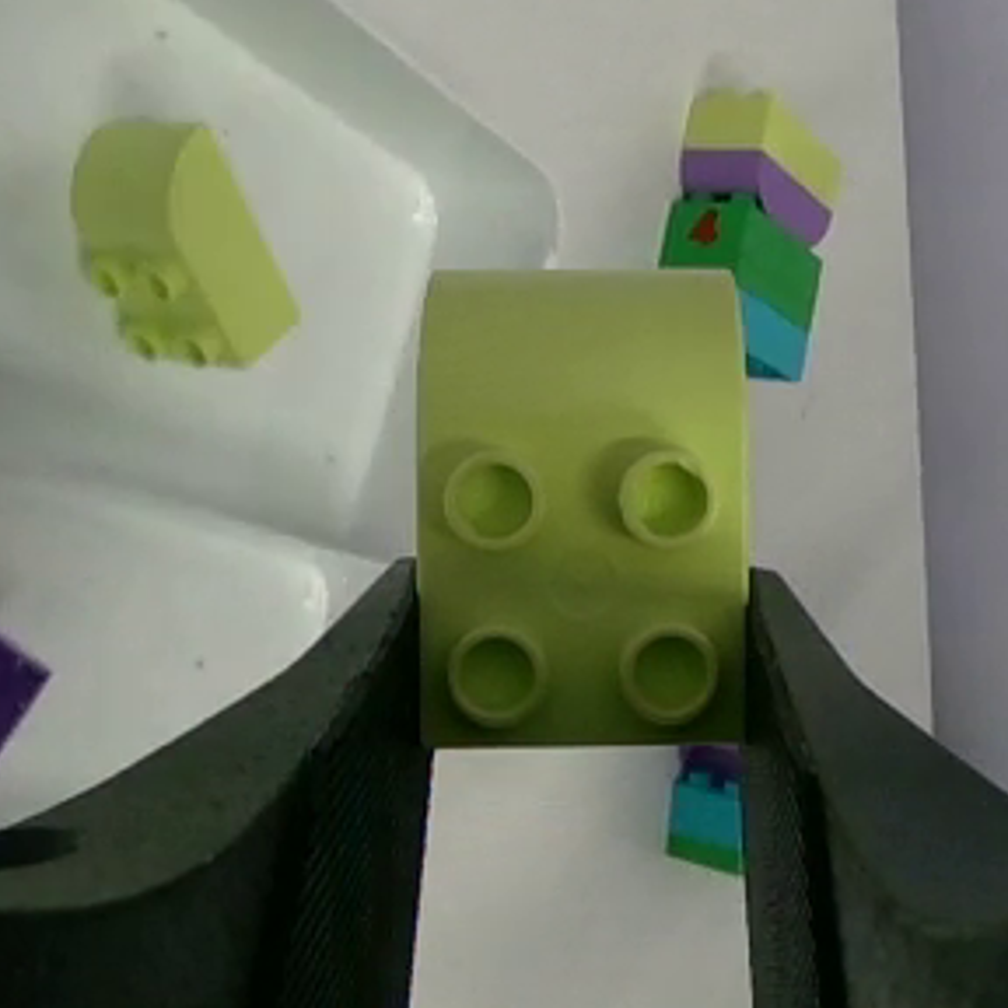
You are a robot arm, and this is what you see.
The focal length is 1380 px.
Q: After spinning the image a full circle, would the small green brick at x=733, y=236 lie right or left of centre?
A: Right
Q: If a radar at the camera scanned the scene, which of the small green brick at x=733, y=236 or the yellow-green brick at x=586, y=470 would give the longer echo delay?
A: The small green brick
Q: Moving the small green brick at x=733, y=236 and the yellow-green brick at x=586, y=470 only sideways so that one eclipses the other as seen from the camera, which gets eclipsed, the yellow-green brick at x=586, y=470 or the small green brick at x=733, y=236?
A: The small green brick
